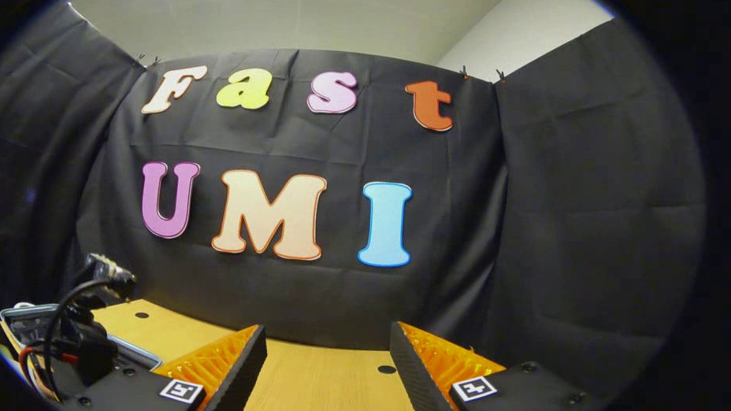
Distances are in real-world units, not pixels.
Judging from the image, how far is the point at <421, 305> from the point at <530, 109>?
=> roughly 37.3 inches
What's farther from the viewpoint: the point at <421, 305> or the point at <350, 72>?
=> the point at <350, 72>
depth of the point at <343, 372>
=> roughly 23.0 inches
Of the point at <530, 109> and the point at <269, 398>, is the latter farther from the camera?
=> no
